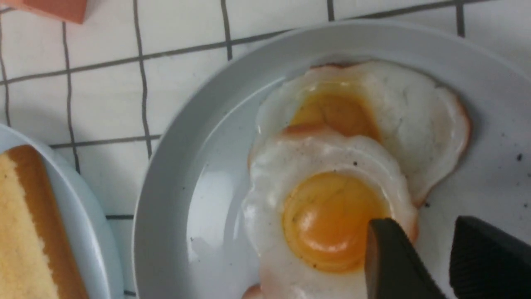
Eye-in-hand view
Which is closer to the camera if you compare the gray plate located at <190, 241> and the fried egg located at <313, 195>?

The fried egg.

